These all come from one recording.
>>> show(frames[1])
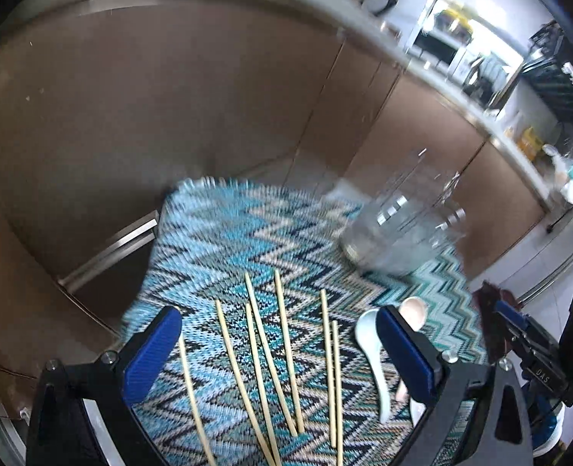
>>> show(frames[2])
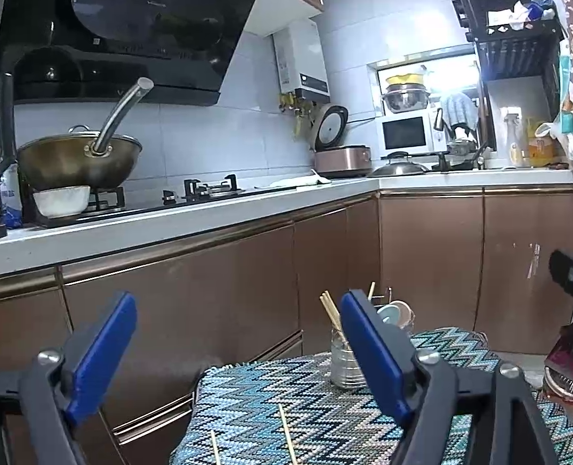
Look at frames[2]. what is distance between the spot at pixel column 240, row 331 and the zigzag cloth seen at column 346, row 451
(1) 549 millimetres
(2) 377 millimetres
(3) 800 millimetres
2
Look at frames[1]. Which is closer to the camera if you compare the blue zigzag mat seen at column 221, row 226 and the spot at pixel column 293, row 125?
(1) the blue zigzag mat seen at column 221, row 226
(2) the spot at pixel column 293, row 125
1
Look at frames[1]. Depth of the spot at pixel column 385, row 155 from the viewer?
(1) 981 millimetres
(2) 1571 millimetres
1
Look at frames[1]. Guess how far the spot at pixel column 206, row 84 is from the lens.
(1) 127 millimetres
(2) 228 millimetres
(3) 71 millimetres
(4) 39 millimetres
2
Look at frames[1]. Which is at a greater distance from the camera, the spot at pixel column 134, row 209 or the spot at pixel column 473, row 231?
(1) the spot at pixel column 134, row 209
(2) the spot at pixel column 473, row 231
2
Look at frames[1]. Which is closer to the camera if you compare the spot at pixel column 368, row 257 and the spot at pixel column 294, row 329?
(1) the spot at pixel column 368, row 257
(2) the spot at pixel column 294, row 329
2
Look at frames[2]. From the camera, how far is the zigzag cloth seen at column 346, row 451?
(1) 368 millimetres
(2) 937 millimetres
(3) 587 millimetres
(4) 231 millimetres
1
